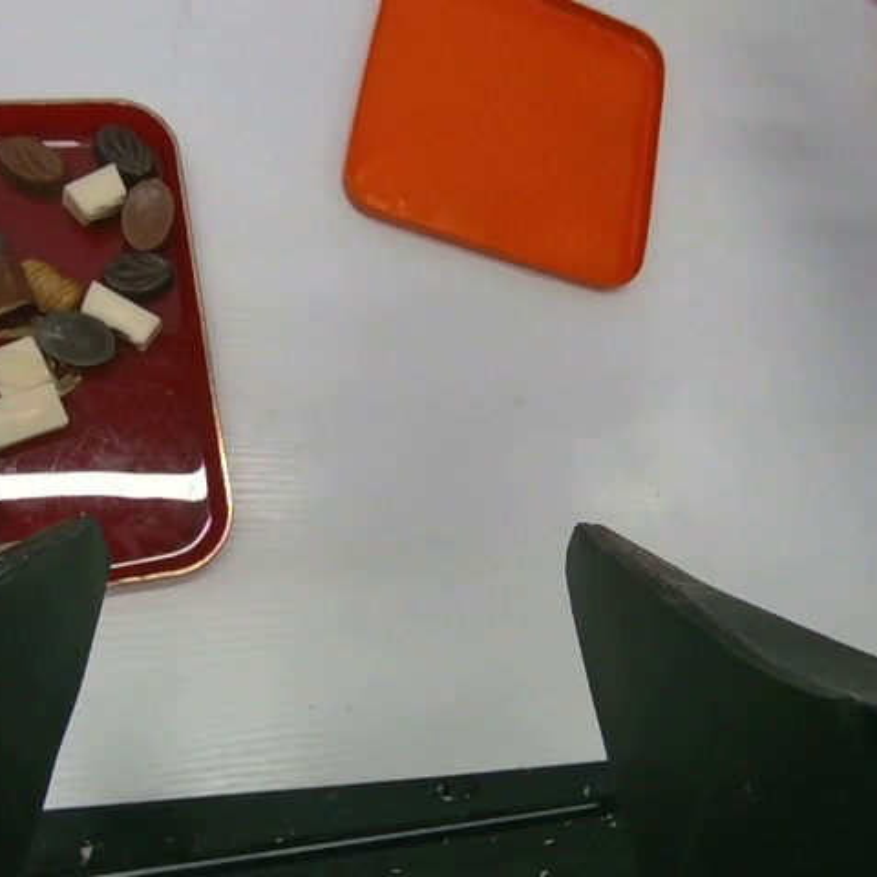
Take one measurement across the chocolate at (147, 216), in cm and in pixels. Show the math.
Real size ≈ 3.5 cm
Edge pixels: (147, 179), (147, 249)
Size in the image = 249 − 179 = 70 px
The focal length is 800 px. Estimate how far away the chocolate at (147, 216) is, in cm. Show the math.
Depth = focal length × real size / size in the image = 800 × 3.5 / 70 = 40.0 cm
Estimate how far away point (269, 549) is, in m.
0.39
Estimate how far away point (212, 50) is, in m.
0.44
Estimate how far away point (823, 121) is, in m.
0.54
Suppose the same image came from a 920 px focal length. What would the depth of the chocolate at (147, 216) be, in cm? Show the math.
Depth = focal length × real size / size in the image = 920 × 3.5 / 70 = 46.0 cm
